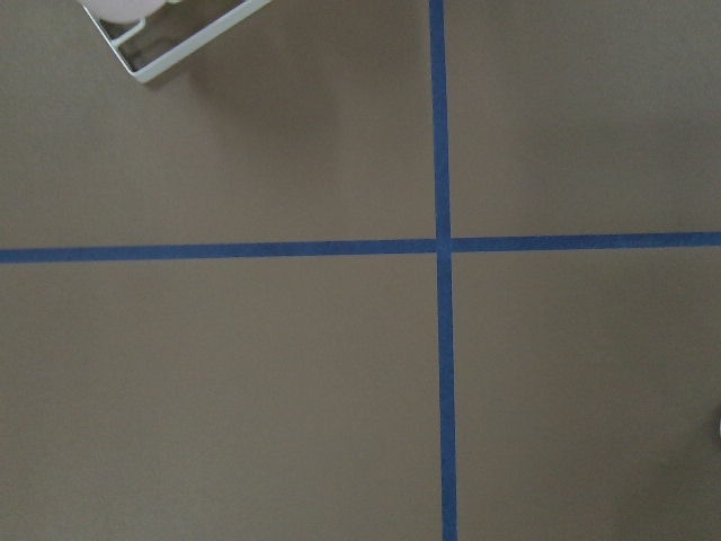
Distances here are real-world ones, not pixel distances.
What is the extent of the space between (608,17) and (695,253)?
0.171 metres

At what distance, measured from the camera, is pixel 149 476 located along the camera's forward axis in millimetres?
356

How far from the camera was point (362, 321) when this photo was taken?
35.6 cm

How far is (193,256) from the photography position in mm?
359

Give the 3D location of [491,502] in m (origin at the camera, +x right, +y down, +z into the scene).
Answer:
(0.088, 0.154, 0.353)

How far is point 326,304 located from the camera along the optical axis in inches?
14.05

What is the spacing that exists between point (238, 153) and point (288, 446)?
7.99 inches

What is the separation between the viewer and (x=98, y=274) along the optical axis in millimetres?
360

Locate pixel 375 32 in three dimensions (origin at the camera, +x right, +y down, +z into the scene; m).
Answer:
(0.010, -0.166, 0.360)

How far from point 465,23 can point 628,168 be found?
0.487ft

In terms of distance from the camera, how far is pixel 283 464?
35.5 cm

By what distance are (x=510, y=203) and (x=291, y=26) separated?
0.194 m

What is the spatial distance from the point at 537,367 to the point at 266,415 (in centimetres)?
18.6

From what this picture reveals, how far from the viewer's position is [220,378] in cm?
35.7

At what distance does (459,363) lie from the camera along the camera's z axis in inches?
13.96

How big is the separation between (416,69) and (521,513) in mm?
309

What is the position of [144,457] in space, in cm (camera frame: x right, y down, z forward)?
(-14.7, 12.5, 35.7)

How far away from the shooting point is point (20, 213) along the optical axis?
362 millimetres
